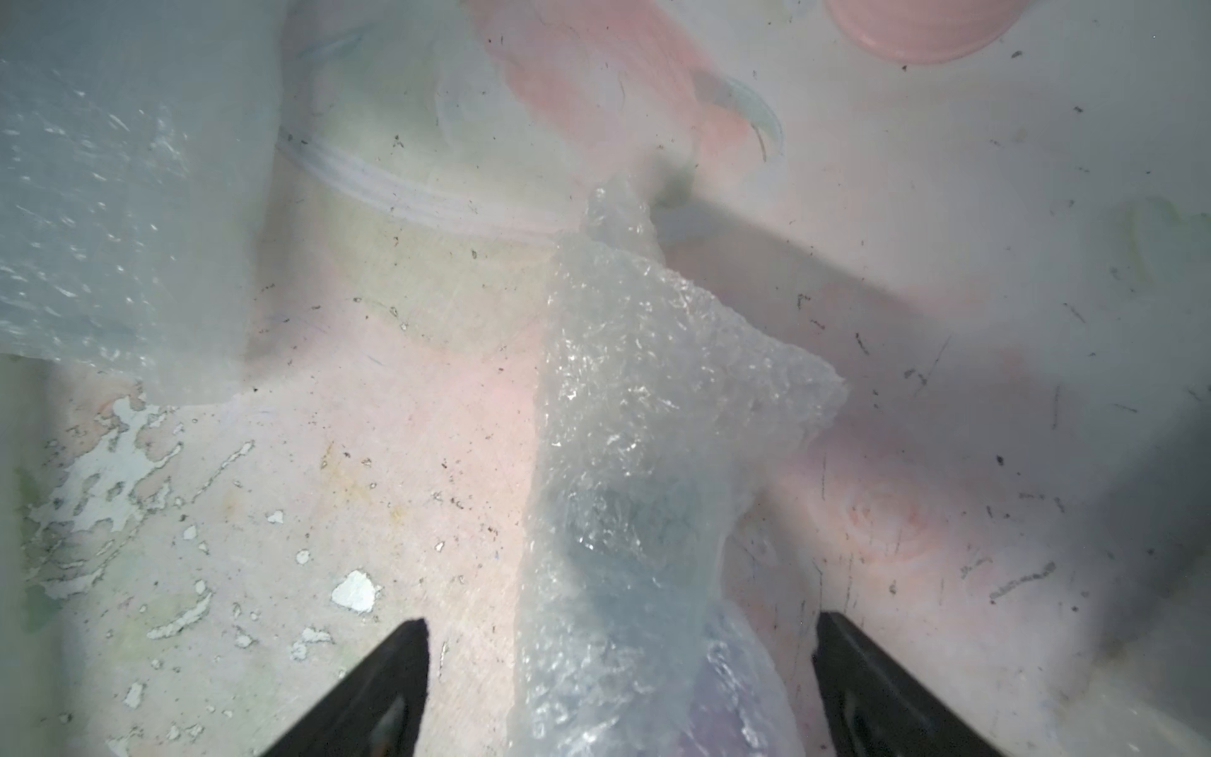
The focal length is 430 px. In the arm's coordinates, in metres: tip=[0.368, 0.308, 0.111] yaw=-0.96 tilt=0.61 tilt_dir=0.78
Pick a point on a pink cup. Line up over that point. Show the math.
Pink cup: at (906, 29)
Going straight down, the gripper lands at: (637, 544)
Error right in the picture ≈ 0.122 m
Error up in the picture ≈ 0.217 m
Picture right, in the arm's axes = (cos(yaw), sin(yaw)) = (cos(-0.96), sin(-0.96)) = (0.574, -0.819)
Picture up, in the arm's axes = (-sin(yaw), cos(yaw)) = (0.819, 0.574)
Move = error right · picture right + error up · picture up = 0.122 · (0.574, -0.819) + 0.217 · (0.819, 0.574) = (0.248, 0.025) m
New position = tip + move = (0.368, 0.308) + (0.248, 0.025) = (0.616, 0.333) m
Length of the move = √(0.248² + 0.025²) = 0.249 m
Lined up to begin with (within 0.02 m)? 0.249 ≥ 0.02, so no
